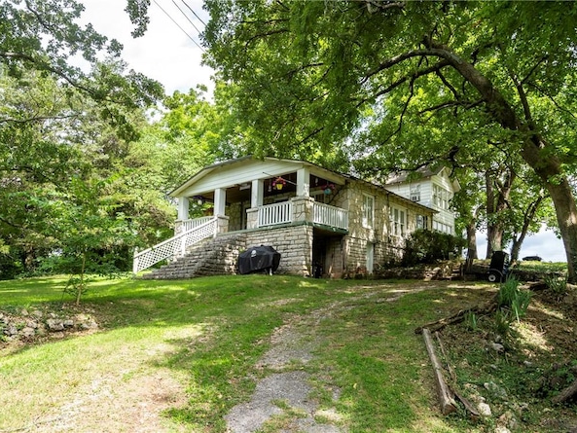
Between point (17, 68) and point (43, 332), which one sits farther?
point (17, 68)

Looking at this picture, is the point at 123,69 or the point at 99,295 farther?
the point at 123,69

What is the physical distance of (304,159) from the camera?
15.6 meters

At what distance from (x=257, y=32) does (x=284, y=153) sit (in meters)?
3.60

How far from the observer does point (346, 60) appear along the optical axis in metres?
8.62

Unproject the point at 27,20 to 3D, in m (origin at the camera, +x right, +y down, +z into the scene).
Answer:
(-7.34, -5.51, 11.19)

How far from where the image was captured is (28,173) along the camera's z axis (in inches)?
603

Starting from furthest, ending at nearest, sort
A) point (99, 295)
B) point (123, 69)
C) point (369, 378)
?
point (123, 69) > point (99, 295) > point (369, 378)

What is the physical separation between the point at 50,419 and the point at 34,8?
38.6 ft

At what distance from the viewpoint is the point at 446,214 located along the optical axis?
3028 centimetres

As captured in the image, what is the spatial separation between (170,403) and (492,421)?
3.39m

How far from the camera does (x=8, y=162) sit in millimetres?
13432

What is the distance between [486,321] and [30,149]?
14.3 meters

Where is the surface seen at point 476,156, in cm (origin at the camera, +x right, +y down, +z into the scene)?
(733, -236, 1564)

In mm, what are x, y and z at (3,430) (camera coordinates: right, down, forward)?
(-2715, 2038, 3784)

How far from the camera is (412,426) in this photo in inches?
156

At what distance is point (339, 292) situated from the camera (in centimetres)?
1184

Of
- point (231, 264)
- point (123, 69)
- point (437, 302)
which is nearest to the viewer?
point (437, 302)

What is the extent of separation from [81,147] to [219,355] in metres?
21.7

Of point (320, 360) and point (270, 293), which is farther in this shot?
point (270, 293)

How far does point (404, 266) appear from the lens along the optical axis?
1997cm

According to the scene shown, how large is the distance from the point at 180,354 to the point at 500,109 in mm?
8979

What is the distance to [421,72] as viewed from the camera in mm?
10592
